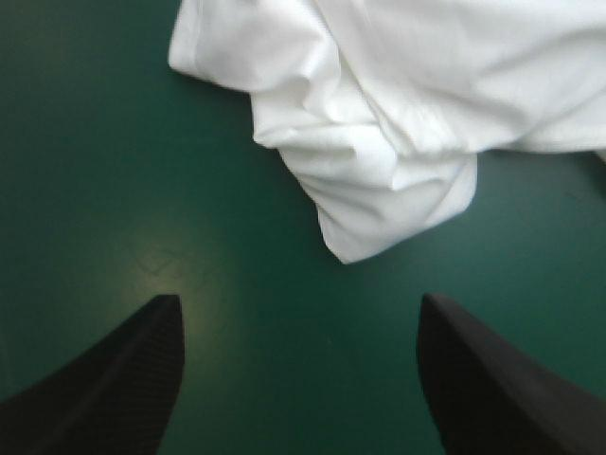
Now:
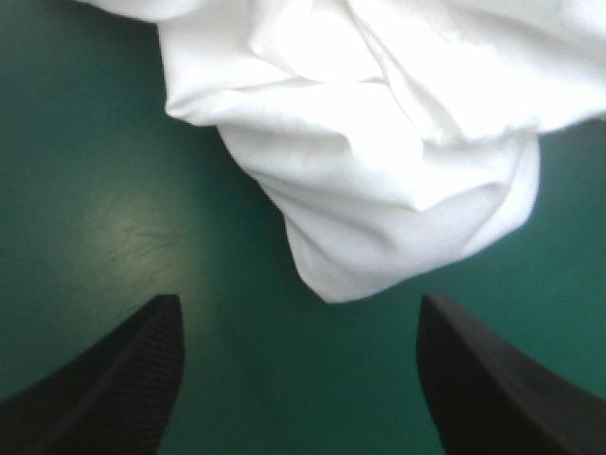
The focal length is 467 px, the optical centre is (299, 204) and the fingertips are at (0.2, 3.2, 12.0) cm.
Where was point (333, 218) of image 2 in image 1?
[347, 202]
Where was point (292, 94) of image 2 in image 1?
[325, 129]
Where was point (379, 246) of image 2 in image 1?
[374, 219]
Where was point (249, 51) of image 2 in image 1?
[302, 108]
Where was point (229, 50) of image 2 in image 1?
[291, 107]
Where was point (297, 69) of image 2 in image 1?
[329, 116]
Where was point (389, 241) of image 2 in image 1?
[380, 214]
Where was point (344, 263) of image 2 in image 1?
[353, 232]
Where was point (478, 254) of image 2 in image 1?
[436, 228]
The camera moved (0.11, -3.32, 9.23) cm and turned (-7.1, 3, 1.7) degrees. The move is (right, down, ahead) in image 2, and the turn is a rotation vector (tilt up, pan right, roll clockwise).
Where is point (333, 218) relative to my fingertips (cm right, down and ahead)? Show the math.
In image 1: (347, 202)
Lens distortion: small
Corrected for the turn = (347, 202) rotated by (7.1, -3, -1.7) degrees = (322, 143)
Disparity in y = 143 - 218 = -75 px
Pixels from centre = 143 - 204 = -61 px
Depth = (focal length × move down - pixels from centre × move ahead) / disparity = (467 × (-3.32) - (-61) × 9.23) / (-75) = (-1550.44 - (-563.03)) / (-75) = -987.41 / (-75) = 13.2 cm
Right of the camera = (x - centre x) × depth / focal length = (333 - 299) × 13.2 / 467 = 1.0 cm
Down from the camera = (y - centre y) × depth / focal length = (218 - 204) × 13.2 / 467 = 0.4 cm
Offset = (right, down, depth) - fingertips = (1.0, 0.4, 13.2) - (0.2, 3.2, 12.0) = (0.8, -2.8, 1.2) cm
If I closed now, would that point be between the fingertips? no
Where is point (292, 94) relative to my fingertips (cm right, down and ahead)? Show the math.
In image 1: (325, 129)
Lens distortion: small
Corrected for the turn = (325, 129) rotated by (7.1, -3, -1.7) degrees = (298, 68)
Disparity in y = 68 - 94 = -26 px
Pixels from centre = 68 - 204 = -136 px
Depth = (focal length × move down - pixels from centre × move ahead) / disparity = (467 × (-3.32) - (-136) × 9.23) / (-26) = (-1550.44 - (-1255.28)) / (-26) = -295.16 / (-26) = 11.4 cm
Right of the camera = (x - centre x) × depth / focal length = (292 - 299) × 11.4 / 467 = -0.2 cm
Down from the camera = (y - centre y) × depth / focal length = (94 - 204) × 11.4 / 467 = -2.7 cm
Offset = (right, down, depth) - fingertips = (-0.2, -2.7, 11.4) - (0.2, 3.2, 12.0) = (-0.4, -5.9, -0.6) cm
If I closed now, would that point be between the fingertips? no
